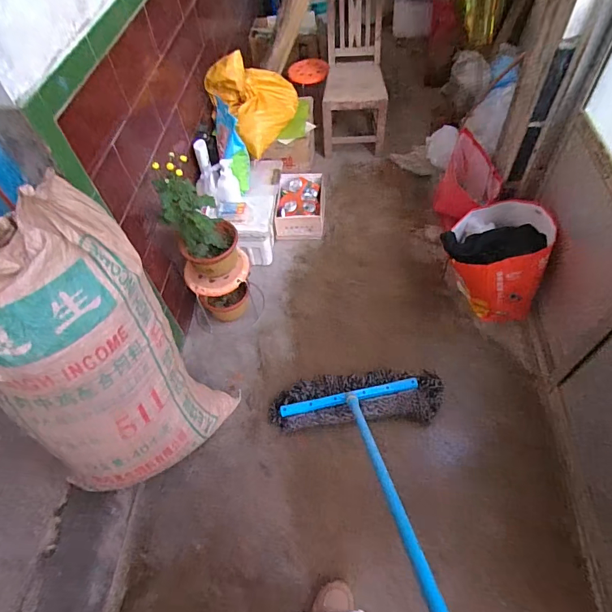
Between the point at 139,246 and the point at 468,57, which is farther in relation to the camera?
the point at 468,57

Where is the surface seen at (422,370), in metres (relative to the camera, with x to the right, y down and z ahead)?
(0.368, 0.205, 1.298)

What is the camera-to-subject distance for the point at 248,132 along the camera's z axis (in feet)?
5.035

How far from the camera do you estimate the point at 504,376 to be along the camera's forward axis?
1289mm

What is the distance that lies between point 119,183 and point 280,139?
2.517 feet

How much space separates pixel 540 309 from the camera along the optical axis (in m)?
1.368

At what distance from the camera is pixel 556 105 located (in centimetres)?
119.6

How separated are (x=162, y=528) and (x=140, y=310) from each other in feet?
2.188

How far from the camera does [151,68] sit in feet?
3.663

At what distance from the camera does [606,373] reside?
1005 mm

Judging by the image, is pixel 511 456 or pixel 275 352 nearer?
pixel 511 456

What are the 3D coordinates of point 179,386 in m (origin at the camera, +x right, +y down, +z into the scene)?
(-0.327, 0.208, 1.059)

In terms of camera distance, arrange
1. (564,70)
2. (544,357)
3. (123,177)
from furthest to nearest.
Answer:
(544,357) > (564,70) > (123,177)

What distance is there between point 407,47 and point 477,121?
51.7 cm

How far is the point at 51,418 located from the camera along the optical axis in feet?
2.703

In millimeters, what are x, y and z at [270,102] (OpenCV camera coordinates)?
(-134, -759, 1528)

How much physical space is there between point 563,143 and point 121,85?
1247 mm

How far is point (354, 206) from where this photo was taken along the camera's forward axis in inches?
68.12

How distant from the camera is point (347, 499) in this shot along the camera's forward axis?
3.697ft

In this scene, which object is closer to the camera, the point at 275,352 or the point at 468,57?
the point at 275,352

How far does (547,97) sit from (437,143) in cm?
51.9

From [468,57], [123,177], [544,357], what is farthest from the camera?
[468,57]

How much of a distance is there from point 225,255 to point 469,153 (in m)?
0.965
